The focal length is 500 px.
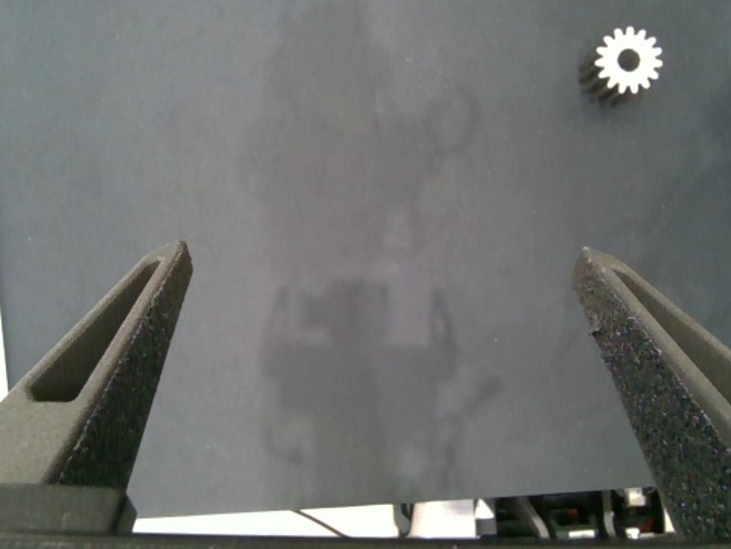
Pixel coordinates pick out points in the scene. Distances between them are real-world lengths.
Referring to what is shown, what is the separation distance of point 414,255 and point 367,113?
10.5 cm

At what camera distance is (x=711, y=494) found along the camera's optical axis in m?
0.08

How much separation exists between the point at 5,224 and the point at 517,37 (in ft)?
1.27

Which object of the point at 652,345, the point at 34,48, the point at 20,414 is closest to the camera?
the point at 20,414

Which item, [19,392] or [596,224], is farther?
[596,224]

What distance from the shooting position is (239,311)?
1.131 feet

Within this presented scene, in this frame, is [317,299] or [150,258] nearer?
[150,258]

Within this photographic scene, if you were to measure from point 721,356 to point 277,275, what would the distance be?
28.3 cm

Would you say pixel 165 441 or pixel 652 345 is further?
pixel 165 441

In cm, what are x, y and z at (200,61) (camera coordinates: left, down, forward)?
(11.7, -15.0, 34.2)

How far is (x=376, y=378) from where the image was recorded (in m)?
0.35

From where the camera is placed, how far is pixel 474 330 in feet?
1.15

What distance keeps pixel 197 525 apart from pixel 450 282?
24.9 cm

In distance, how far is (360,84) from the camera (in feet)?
1.14

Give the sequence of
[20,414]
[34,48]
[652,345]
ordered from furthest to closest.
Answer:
[34,48] > [652,345] > [20,414]

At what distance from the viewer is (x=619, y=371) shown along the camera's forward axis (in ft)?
0.35

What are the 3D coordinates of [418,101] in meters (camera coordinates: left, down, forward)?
(-0.036, -0.121, 0.348)

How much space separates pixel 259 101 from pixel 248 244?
3.98 inches

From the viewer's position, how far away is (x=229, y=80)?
34.3 centimetres

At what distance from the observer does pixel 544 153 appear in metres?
0.35

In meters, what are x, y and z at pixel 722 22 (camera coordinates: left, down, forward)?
(-0.248, -0.176, 0.354)

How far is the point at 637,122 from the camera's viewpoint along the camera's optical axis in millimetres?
353

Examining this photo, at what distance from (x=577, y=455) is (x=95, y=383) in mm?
353
